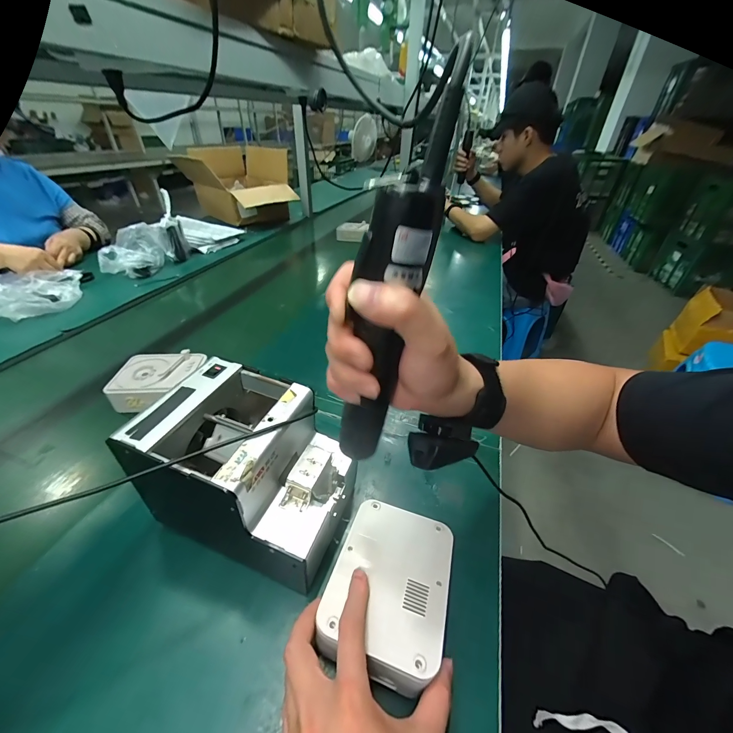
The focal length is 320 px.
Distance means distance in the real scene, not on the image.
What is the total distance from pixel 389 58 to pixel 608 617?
175.0 centimetres

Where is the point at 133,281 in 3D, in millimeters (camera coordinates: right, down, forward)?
(-625, -228, 859)

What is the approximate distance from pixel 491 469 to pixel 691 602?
1.112 m

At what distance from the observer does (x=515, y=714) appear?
1.128 feet

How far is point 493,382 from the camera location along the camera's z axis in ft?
0.820

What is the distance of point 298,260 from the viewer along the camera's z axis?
1.143 m

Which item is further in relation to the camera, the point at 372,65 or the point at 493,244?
the point at 493,244

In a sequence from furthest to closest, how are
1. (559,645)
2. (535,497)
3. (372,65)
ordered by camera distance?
(535,497) > (372,65) > (559,645)

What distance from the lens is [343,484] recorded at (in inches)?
12.82

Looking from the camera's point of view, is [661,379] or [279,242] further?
[279,242]

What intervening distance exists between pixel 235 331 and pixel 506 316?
1191 mm

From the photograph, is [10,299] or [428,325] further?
[10,299]

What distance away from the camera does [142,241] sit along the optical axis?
962 mm

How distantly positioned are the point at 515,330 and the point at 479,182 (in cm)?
69.4

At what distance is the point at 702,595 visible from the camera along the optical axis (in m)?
0.925

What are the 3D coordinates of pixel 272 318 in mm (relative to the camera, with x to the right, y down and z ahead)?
(-230, -116, 784)

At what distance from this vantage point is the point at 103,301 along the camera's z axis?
2.539ft

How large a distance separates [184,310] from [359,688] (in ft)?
3.484

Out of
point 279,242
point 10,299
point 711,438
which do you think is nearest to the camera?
point 711,438

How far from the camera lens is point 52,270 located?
2.685ft

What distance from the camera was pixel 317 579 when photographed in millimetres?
323

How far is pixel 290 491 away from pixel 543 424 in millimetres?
245

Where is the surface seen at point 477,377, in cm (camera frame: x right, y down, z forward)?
(8.5, 0.8, 24.5)
